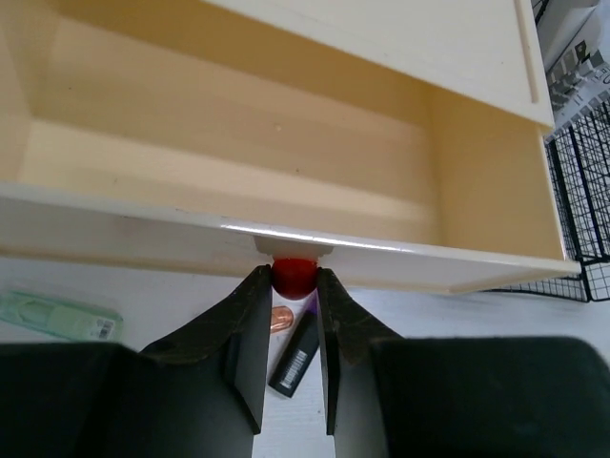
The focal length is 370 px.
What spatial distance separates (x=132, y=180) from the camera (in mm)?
165

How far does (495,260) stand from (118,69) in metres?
0.186

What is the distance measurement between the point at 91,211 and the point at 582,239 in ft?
2.139

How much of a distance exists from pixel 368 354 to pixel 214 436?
0.046 m

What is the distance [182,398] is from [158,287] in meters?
0.278

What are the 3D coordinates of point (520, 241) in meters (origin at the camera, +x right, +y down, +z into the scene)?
(0.098, 0.003, 0.169)

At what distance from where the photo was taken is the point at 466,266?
14.4cm

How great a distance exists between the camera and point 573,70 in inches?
9.00

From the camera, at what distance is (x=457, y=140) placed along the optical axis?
0.217 metres

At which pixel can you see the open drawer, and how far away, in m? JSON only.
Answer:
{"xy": [238, 124], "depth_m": 0.191}

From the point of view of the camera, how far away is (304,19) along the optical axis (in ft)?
0.427

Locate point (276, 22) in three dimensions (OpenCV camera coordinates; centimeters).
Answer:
(-1.0, -7.2, 12.6)

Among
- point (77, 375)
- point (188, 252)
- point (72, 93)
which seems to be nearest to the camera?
point (77, 375)

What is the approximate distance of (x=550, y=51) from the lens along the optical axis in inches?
9.31

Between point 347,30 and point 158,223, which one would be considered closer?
point 158,223

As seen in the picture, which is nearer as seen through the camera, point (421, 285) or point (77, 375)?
point (77, 375)

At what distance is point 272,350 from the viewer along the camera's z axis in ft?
1.082

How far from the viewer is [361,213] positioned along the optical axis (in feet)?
0.671
